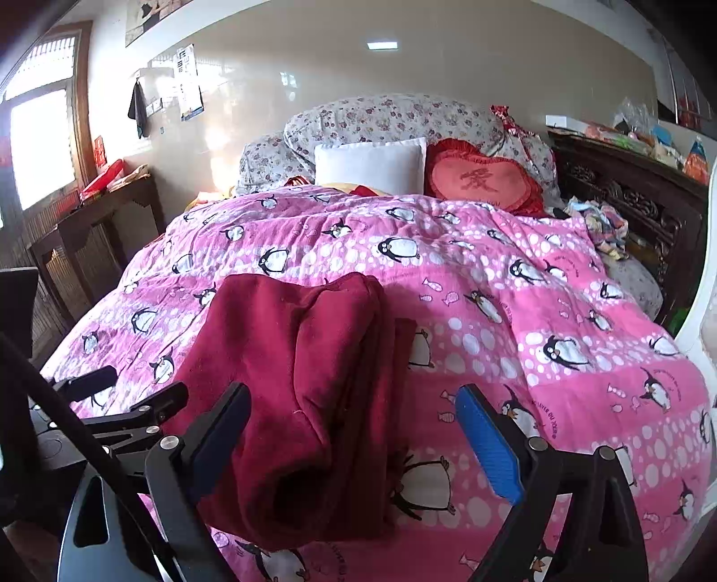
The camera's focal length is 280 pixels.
Need to know the nearer one: pixel 144,293 or pixel 188,241. pixel 144,293
How far away from the viewer does pixel 303,77 sit (cm)? 97.6cm
Find the depth of pixel 258,278. [cm] 30.0cm
What depth does the camera see pixel 574,436 at (cm)? 16.4cm
Pixel 354,475 and pixel 540,302: which of them is farther from the lens? pixel 540,302
What's the distance between pixel 144,293 and pixel 574,436 (cm)? 61.0cm
